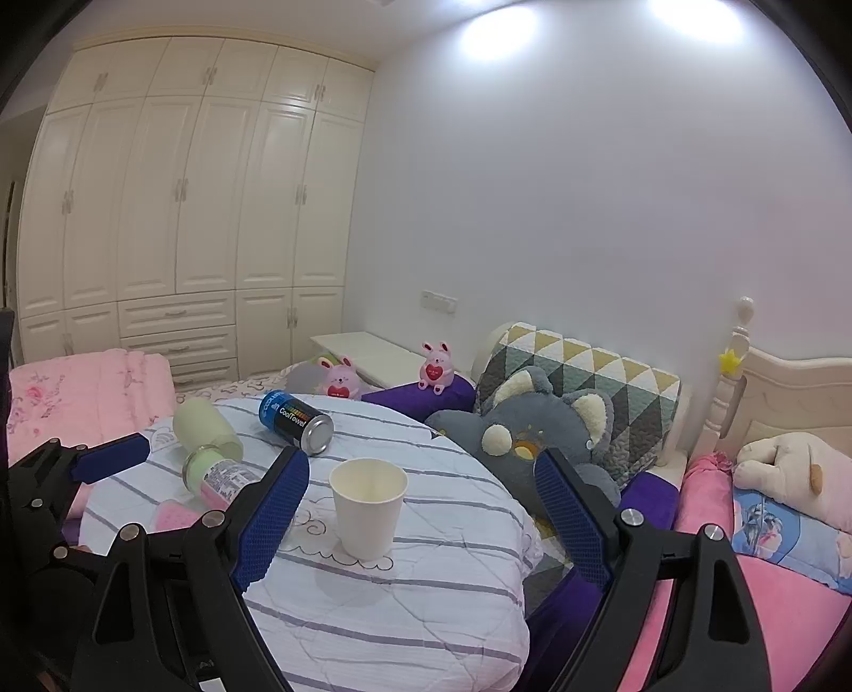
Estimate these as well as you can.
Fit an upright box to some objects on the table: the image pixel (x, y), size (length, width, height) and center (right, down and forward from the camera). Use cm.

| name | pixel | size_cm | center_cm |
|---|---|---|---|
| white paper cup | [368, 493] | [7.0, 6.9, 8.4] | [-5.6, 15.9, 28.8] |

